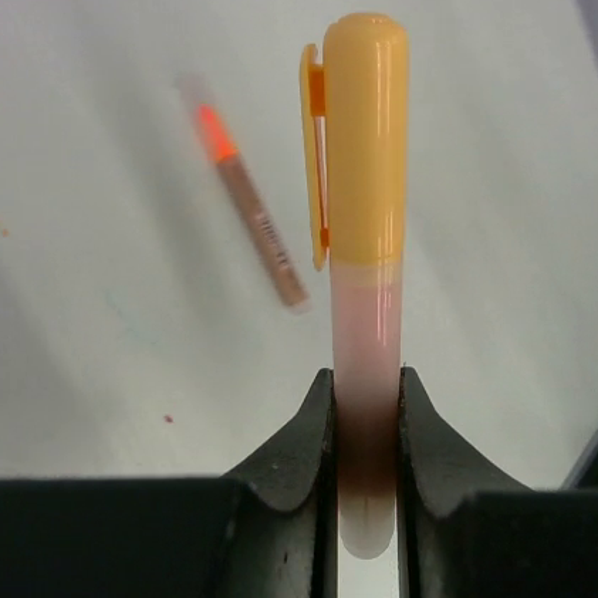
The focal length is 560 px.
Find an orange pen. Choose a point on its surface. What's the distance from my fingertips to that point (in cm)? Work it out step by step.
Where the fingertips would meet: at (368, 380), depth ≈ 14.9 cm
Orange pen: at (352, 94), depth ≈ 9.2 cm
Ahead = object depth − fingertip depth = 9.2 − 14.9 = -5.7 cm
Right of the fingertips ≈ -0.2 cm
Down from the fingertips ≈ -5.4 cm
Distance = √(ahead² + right² + down²) = √((-5.7)² + (-0.2)² + (-5.4)²) = 7.9 cm
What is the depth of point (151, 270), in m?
0.233
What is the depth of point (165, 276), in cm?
23.7
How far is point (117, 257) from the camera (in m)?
0.224
